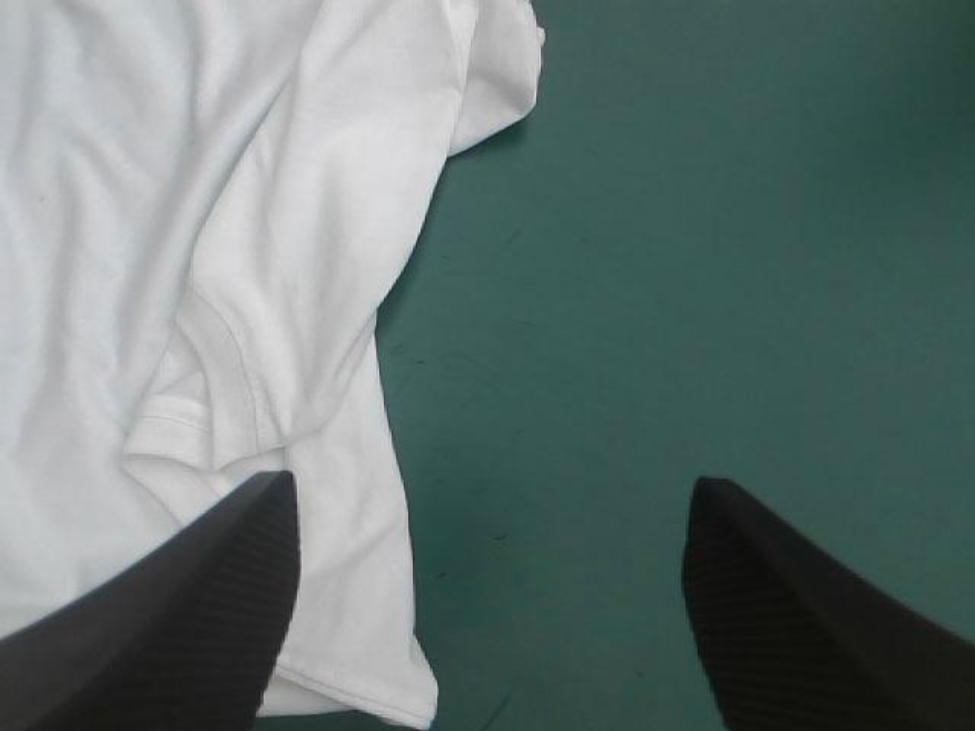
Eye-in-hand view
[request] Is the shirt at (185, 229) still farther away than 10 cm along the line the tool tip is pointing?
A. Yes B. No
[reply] A
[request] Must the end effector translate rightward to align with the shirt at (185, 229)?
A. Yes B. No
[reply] B
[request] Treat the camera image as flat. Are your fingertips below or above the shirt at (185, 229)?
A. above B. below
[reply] B
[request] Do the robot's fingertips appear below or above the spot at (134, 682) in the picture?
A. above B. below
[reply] A
